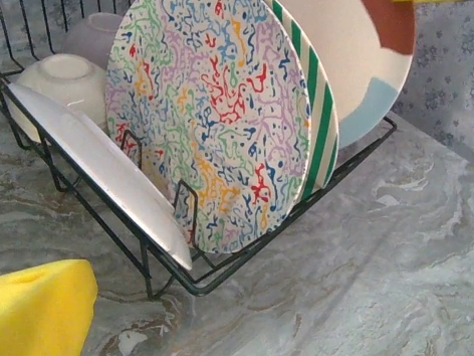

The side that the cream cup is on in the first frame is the left.
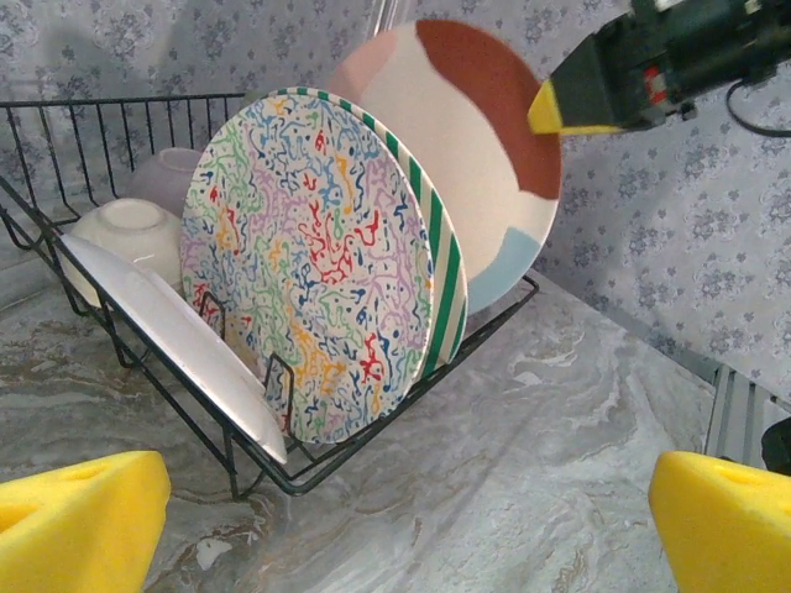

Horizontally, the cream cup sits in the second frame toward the left.
